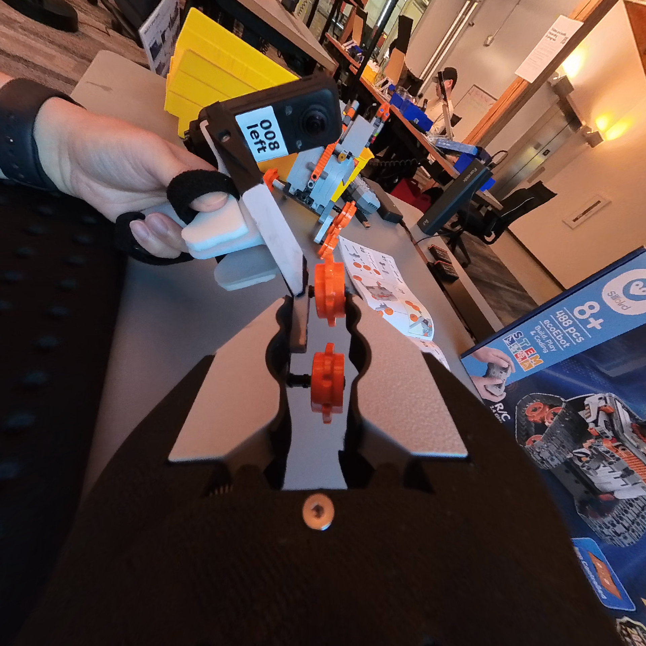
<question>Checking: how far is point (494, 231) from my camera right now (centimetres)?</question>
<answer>It's about 277.9 cm away.</answer>
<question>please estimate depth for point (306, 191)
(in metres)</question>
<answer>Looks like 0.330 m.</answer>
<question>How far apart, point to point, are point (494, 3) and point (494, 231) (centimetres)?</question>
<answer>They're about 553.8 cm apart.</answer>
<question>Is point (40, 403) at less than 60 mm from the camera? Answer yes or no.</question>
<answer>no</answer>
